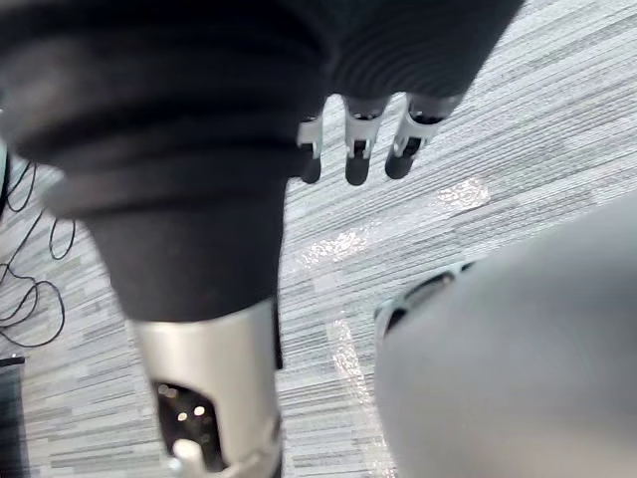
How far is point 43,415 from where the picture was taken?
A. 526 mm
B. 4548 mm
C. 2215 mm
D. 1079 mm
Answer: D. 1079 mm
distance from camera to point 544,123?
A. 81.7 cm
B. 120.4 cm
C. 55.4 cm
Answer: C. 55.4 cm
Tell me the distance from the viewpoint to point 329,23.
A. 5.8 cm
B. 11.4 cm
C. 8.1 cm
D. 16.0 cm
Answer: A. 5.8 cm
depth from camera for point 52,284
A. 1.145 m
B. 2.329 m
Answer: A. 1.145 m
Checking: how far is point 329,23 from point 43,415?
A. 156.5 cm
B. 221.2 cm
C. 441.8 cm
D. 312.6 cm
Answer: A. 156.5 cm
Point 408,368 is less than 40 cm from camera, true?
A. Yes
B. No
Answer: A. Yes
